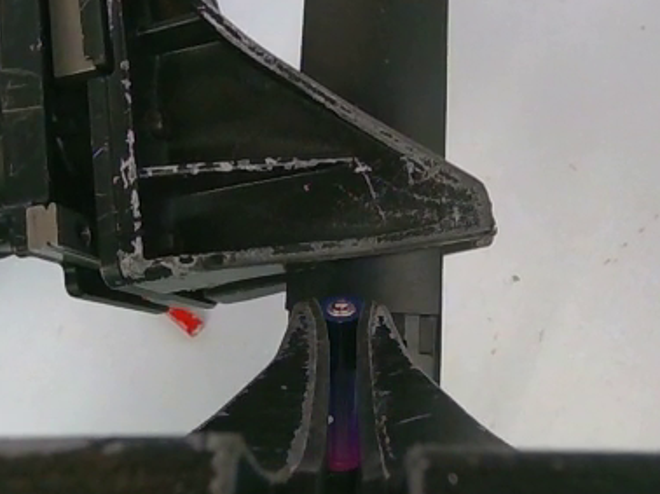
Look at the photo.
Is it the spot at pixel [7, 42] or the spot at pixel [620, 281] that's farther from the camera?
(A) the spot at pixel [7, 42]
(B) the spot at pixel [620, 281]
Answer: (B)
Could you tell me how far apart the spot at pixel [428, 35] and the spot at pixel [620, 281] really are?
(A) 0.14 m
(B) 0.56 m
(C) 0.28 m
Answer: (C)
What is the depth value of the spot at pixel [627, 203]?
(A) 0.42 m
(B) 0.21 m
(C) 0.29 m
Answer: (A)
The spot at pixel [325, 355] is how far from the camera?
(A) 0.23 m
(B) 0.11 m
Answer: (B)
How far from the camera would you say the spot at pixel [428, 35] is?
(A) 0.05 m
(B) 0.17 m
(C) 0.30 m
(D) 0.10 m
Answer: (B)
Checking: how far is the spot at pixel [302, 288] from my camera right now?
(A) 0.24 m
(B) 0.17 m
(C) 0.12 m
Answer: (B)
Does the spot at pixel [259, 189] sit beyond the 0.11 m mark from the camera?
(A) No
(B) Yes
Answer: (B)
